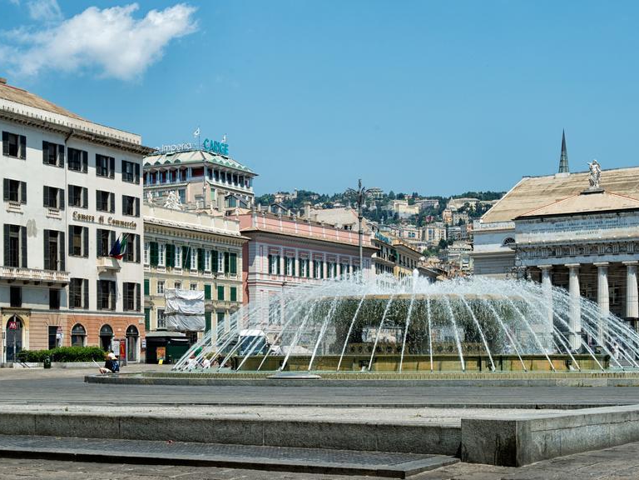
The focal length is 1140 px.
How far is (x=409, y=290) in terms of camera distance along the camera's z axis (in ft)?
129

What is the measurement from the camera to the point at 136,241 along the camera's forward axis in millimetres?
77260

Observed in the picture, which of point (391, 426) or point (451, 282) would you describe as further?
point (451, 282)

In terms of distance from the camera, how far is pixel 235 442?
1397 centimetres

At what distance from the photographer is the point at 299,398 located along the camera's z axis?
23562mm

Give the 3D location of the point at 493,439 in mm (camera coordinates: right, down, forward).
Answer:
(1865, 2134, 12310)

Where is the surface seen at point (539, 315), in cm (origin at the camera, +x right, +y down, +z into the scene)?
(759, 260, 3971)

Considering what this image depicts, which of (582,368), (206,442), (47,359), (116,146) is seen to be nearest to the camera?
(206,442)

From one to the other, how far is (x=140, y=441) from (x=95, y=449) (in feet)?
2.88

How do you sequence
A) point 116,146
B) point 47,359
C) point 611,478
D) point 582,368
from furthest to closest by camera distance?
point 116,146, point 47,359, point 582,368, point 611,478

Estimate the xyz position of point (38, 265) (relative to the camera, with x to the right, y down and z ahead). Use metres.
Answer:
(-16.73, 1.51, 67.61)

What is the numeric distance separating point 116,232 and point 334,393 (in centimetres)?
5071

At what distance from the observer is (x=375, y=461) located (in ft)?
40.8

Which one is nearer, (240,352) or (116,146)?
(240,352)

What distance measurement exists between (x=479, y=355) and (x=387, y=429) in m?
22.6

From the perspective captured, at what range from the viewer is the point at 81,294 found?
71.7 m

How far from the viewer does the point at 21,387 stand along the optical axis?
3531 cm

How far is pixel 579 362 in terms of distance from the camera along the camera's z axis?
37.5 metres

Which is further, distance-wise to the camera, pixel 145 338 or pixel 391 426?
pixel 145 338

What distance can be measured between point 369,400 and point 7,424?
29.0ft

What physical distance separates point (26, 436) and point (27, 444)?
0.99 m

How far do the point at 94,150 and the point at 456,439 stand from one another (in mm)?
63451

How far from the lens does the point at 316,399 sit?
23.2m
